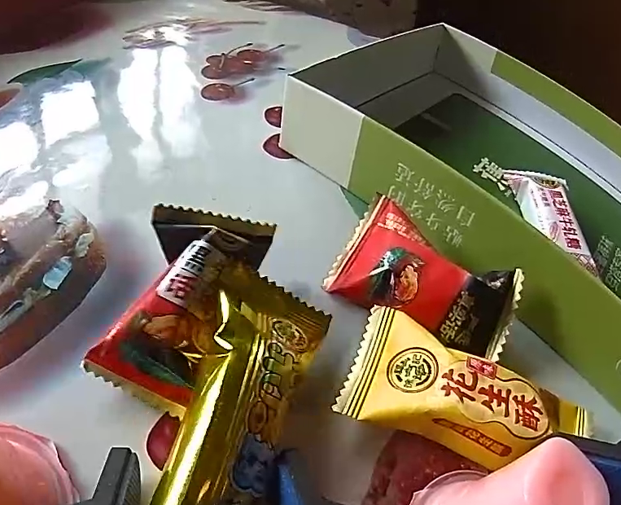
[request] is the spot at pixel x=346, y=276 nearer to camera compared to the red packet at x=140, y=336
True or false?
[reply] False
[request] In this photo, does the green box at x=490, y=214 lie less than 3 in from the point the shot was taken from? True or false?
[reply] False
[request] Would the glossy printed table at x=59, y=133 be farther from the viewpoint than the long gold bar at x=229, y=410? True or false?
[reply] True
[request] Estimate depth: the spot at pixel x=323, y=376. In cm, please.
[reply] 14.4 cm
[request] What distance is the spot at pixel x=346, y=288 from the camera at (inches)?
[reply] 6.4 in
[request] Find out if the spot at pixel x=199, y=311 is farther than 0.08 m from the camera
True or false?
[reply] True
